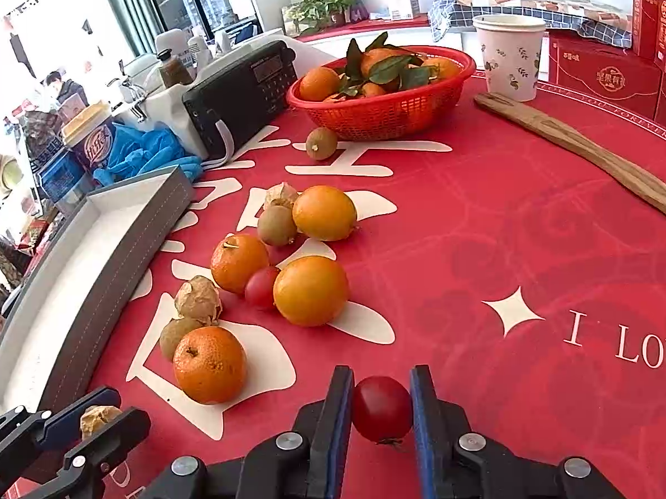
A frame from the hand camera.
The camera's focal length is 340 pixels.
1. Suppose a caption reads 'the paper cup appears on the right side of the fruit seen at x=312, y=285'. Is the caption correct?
yes
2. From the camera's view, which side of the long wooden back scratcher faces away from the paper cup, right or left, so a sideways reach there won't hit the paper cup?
right
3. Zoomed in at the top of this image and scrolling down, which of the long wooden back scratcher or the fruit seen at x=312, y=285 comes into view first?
the long wooden back scratcher
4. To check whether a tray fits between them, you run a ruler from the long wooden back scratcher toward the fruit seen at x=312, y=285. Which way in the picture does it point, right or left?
left
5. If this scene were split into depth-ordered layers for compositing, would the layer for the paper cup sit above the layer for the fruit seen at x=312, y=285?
no
